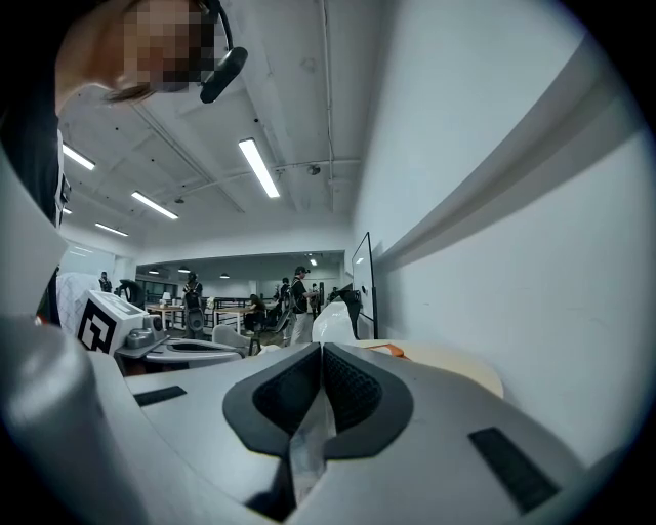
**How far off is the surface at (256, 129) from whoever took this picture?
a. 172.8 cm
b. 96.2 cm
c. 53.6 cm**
a

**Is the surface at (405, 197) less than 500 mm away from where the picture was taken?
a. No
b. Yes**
a

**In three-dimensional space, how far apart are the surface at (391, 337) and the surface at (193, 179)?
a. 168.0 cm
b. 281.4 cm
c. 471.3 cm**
c

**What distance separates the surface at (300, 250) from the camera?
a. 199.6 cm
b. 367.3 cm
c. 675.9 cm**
b

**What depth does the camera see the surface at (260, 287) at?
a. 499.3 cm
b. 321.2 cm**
a

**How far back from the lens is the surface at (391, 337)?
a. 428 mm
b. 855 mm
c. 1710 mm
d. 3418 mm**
c

